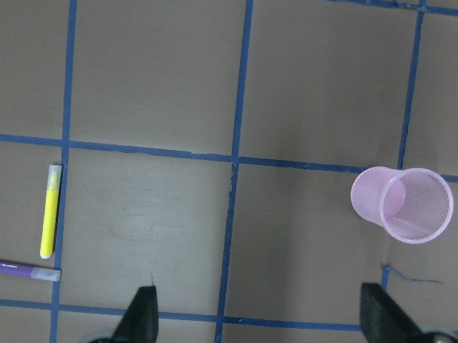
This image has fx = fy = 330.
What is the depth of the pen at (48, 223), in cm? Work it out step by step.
Actual size ≈ 13.3 cm
Opposite edges: (45, 258), (55, 165)
Size in pixels = sqrt((55 - 45)^2 + (258 - 165)^2) = 94 px
Distance from the camera = focal length * actual size / size in pixels = 330 * 13.3 / 94 = 46.7 cm
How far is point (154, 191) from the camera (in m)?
0.47
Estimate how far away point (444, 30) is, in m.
0.47
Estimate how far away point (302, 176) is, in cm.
48.0
